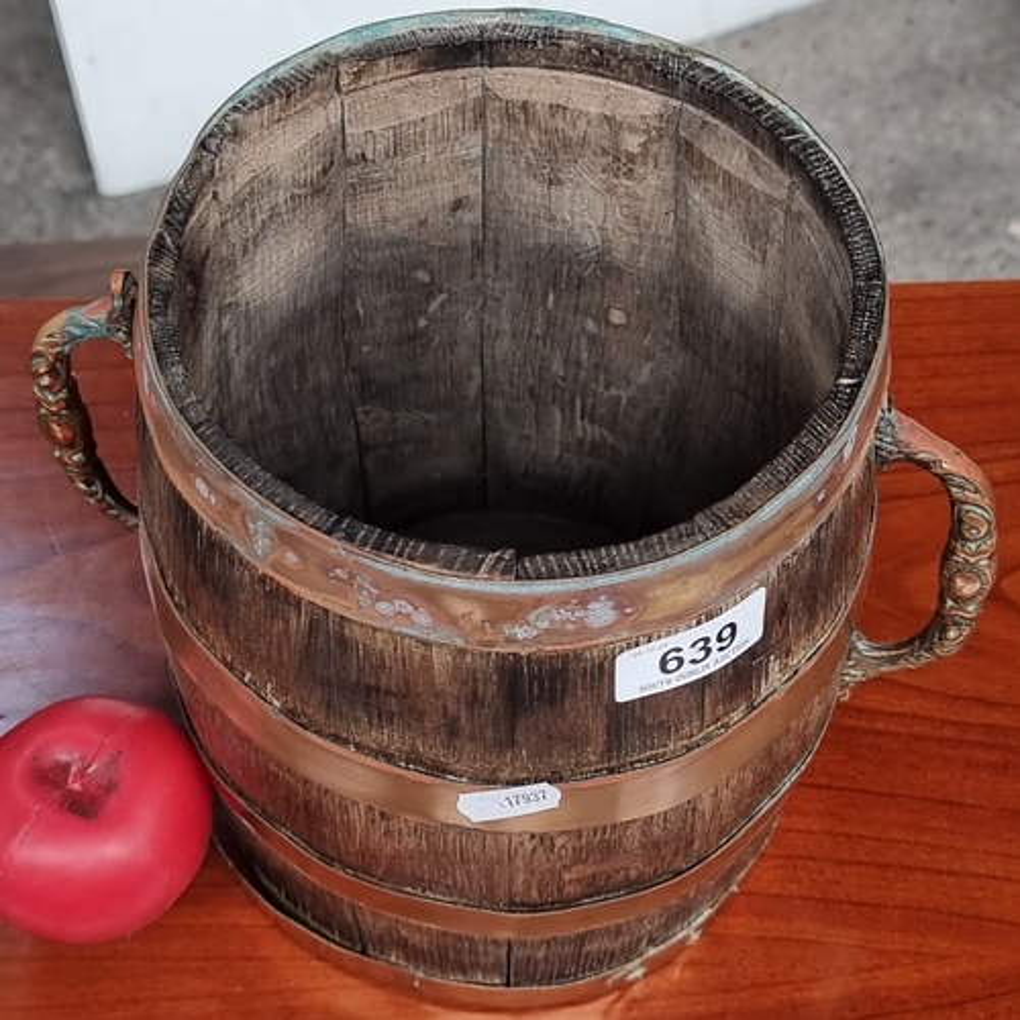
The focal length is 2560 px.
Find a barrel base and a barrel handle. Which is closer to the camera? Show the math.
Barrel base: pixel (472, 990), depth ≈ 88.0 cm
Barrel handle: pixel (955, 555), depth ≈ 79.8 cm
Compare the depths: 79.8 < 88.0
Closer to the camera: barrel handle
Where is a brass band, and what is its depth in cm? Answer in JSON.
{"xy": [496, 596], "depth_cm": 69.4}
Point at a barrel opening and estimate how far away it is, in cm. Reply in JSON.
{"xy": [513, 302], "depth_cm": 92.0}
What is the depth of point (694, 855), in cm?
81.5
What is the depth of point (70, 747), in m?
0.842
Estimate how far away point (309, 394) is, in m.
0.910
